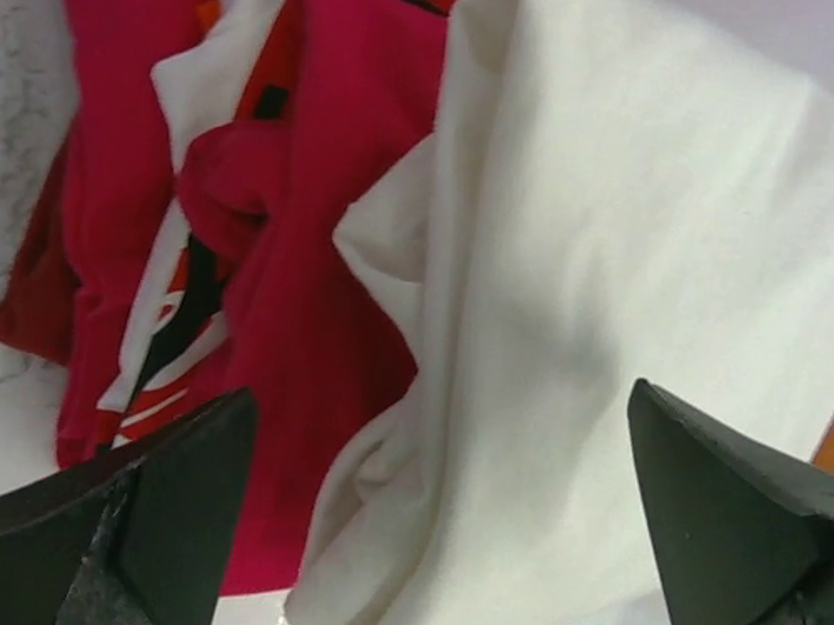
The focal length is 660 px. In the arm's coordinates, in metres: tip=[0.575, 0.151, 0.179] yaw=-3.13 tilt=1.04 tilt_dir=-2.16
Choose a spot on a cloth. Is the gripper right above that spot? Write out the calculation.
Cloth: pixel (636, 200)
Going straight down, the gripper lands at: (435, 397)
Gap right in the picture: about 0.039 m
Gap up in the picture: about 0.045 m
Picture right, in the arm's axes = (cos(yaw), sin(yaw)) = (cos(-3.13), sin(-3.13)) = (-1.000, -0.012)
Picture up, in the arm's axes = (-sin(yaw), cos(yaw)) = (0.012, -1.000)
Move = gap right * picture right + gap up * picture up = 0.039 * (-1.000, -0.012) + 0.045 * (0.012, -1.000) = (-0.038, -0.045) m
New position = tip + move = (0.575, 0.151) + (-0.038, -0.045) = (0.537, 0.106) m
Distance to move = sqrt((-0.038)^2 + (-0.045)^2) = 0.059 m
Lined up (within 0.02 m)? 0.059 >= 0.02, so no
